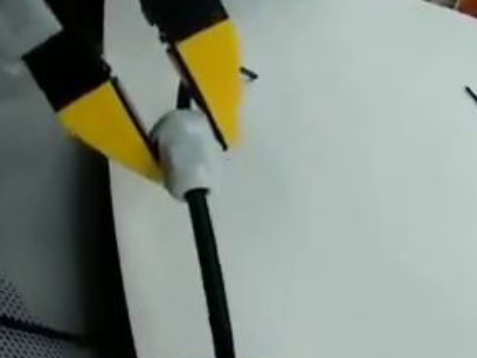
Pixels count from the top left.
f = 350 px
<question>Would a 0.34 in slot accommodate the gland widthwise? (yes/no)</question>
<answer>no</answer>
